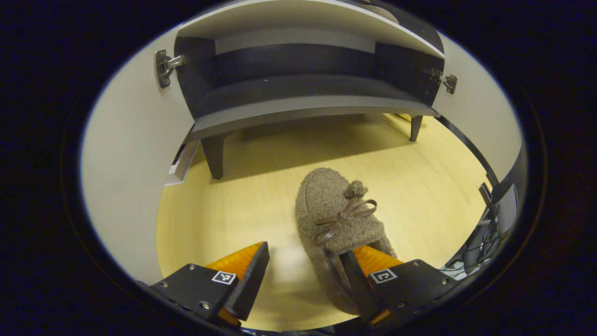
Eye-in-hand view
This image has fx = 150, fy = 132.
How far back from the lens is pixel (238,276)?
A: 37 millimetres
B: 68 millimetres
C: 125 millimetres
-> B
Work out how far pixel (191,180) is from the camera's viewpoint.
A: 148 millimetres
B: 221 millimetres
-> B
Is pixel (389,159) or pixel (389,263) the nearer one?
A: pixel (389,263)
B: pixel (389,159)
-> A
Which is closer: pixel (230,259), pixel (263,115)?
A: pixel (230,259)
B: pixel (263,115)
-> A
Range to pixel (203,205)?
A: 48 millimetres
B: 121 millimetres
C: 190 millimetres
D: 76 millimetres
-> C
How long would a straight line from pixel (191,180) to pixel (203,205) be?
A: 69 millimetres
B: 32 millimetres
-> A
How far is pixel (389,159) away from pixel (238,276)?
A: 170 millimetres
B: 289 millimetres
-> B
